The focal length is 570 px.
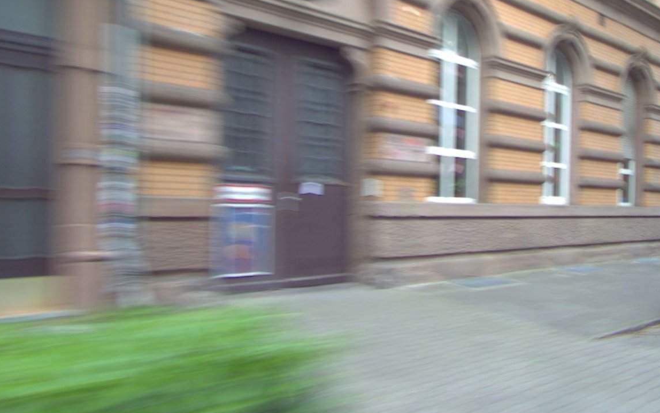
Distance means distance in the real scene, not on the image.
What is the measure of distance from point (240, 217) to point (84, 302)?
7.37 ft

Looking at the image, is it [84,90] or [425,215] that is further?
[425,215]

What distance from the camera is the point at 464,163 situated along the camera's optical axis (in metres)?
10.3

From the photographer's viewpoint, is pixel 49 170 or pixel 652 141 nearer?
pixel 49 170

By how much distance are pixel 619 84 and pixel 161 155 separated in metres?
10.7

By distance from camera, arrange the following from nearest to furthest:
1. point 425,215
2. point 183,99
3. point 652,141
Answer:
point 183,99
point 425,215
point 652,141

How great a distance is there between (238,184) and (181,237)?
1255mm

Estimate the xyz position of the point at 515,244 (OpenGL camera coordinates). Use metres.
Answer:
(3.34, -0.66, -10.13)

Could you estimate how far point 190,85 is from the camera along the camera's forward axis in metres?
6.31

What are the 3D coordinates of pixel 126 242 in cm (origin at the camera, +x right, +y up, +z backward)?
(-207, -35, -594)

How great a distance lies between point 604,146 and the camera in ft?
39.6

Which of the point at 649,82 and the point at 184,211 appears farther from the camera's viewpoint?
the point at 649,82

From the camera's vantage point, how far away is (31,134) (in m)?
5.66

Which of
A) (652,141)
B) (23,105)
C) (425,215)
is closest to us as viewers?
(23,105)

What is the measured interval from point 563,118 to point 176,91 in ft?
29.2

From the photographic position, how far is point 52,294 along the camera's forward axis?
5.76 meters

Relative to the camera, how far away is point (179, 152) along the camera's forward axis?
20.3ft

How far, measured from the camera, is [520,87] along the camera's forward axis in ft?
33.4

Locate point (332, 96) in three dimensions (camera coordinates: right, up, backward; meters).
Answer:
(0.03, 1.54, -8.30)

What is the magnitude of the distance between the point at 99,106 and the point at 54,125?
45 cm

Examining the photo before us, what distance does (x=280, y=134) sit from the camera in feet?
25.1

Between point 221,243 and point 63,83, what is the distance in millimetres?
2455

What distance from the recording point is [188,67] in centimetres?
636
